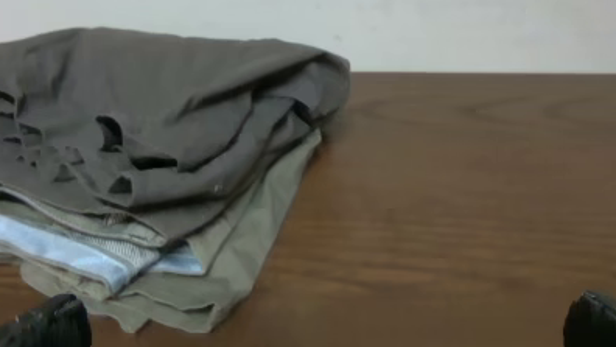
From the viewpoint of this photo, the spot at pixel 283,243 is 0.368 m away.
The estimated depth of the spot at pixel 366,5 from the camera is 0.576 m.
The spot at pixel 78,285 has a depth from the camera of 0.317 m.
Between the spot at pixel 69,41 and the spot at pixel 517,89, the one that comes first in depth is the spot at pixel 69,41.
